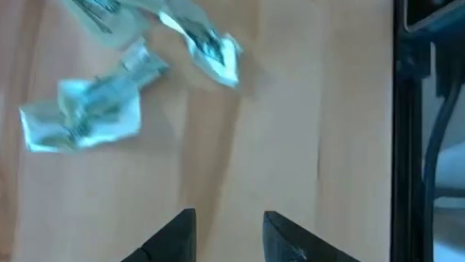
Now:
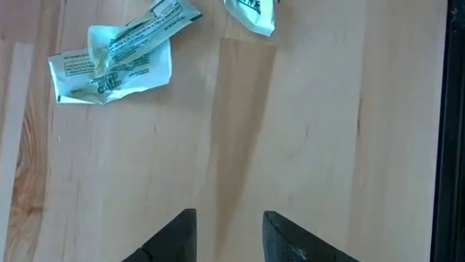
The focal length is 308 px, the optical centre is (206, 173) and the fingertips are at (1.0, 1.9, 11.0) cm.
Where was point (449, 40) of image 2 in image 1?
[396, 90]
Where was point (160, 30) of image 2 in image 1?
[130, 82]
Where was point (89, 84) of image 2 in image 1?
[60, 133]
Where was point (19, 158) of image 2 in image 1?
out of view
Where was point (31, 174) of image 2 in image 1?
[0, 221]
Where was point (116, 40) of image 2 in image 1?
[87, 92]
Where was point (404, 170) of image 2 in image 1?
[362, 198]
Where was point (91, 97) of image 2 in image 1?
[62, 144]
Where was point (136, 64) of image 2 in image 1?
[107, 113]
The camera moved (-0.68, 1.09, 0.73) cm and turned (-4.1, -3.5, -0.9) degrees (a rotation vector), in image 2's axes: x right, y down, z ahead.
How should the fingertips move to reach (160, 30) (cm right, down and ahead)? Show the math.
Same point in image 1: (130, 82)
Lens distortion: small
With the camera's turn undone = (130, 82) rotated by (4.1, 3.5, 0.9) degrees = (150, 58)
Shift in y = 58 - 30 = 28 px
Pixels from centre = 58 - 173 = -115 px
Depth = (focal length · move down - pixels from centre · move ahead) / shift = (308 · 1.09 - (-115) · 0.73) / 28 = (335.72 - (-83.95)) / 28 = 419.67 / 28 = 15.0 cm
Right of the camera = (x - centre x) · depth / focal length = (160 - 206) · 15.0 / 308 = -2.2 cm
Down from the camera = (y - centre y) · depth / focal length = (30 - 173) · 15.0 / 308 = -7.0 cm
Offset = (right, down, depth) - fingertips = (-2.2, -7.0, 15.0) - (1.0, 1.9, 11.0) = (-3.2, -8.9, 4.0) cm
Would the fingertips close on that exact spot? no
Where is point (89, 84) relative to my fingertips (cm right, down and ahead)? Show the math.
Same point in image 1: (60, 133)
Lens distortion: small
With the camera's turn undone = (60, 133) rotated by (4.1, 3.5, 0.9) degrees = (82, 110)
Shift in y = 110 - 84 = 26 px
Pixels from centre = 110 - 173 = -63 px
Depth = (focal length · move down - pixels from centre · move ahead) / shift = (308 · 1.09 - (-63) · 0.73) / 26 = (335.72 - (-45.99)) / 26 = 381.71 / 26 = 14.7 cm
Right of the camera = (x - centre x) · depth / focal length = (89 - 206) · 14.7 / 308 = -5.6 cm
Down from the camera = (y - centre y) · depth / focal length = (84 - 173) · 14.7 / 308 = -4.2 cm
Offset = (right, down, depth) - fingertips = (-5.6, -4.2, 14.7) - (1.0, 1.9, 11.0) = (-6.6, -6.1, 3.7) cm
Would the fingertips close on that exact spot? no
